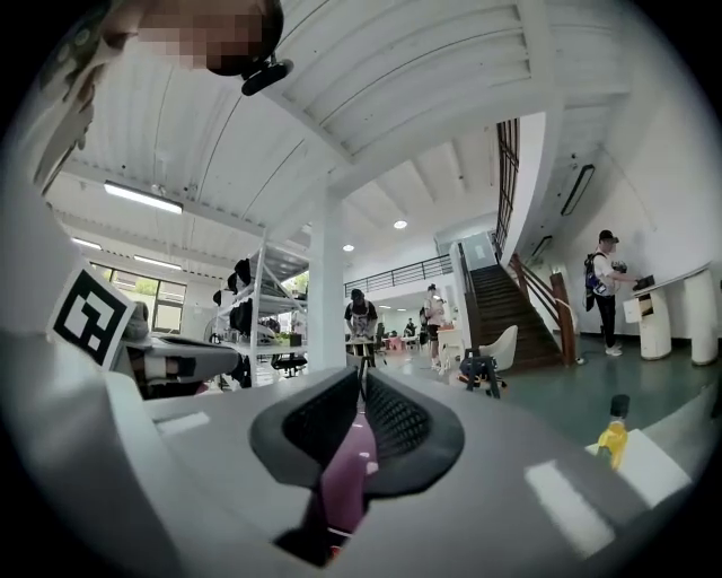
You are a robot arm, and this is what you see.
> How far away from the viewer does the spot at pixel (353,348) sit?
about 238.1 cm
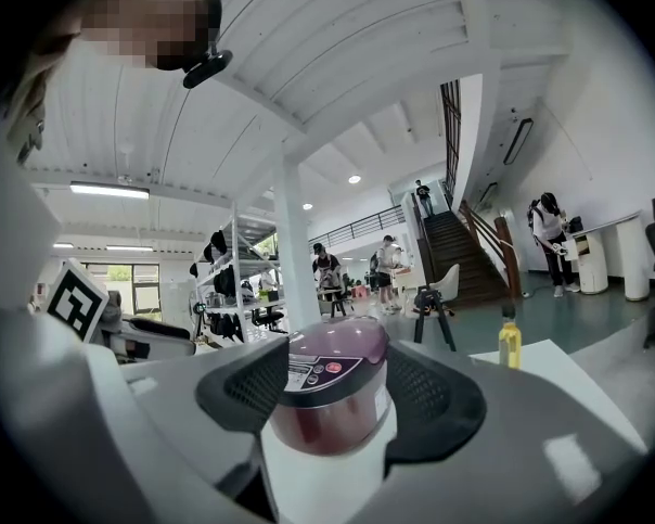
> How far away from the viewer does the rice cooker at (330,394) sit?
about 19.0 cm
